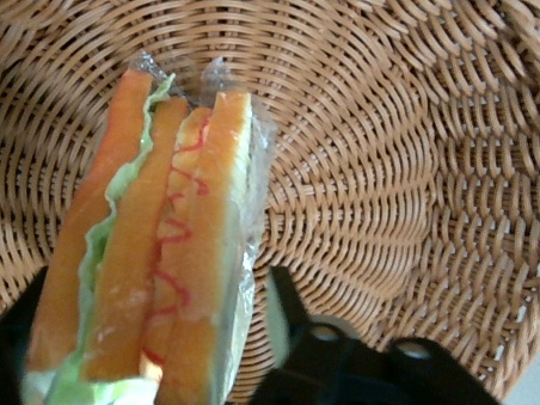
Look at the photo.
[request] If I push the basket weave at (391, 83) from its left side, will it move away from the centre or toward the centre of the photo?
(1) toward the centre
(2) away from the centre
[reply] (2)
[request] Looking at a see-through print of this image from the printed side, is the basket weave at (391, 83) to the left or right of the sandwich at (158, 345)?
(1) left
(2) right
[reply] (2)
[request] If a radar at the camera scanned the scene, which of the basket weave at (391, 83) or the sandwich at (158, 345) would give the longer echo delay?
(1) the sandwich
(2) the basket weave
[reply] (2)
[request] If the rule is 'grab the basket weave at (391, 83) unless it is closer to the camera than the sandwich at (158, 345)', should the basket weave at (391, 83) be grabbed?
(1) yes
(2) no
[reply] (1)
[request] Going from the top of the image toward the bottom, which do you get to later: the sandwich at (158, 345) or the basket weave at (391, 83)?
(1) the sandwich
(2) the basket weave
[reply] (1)
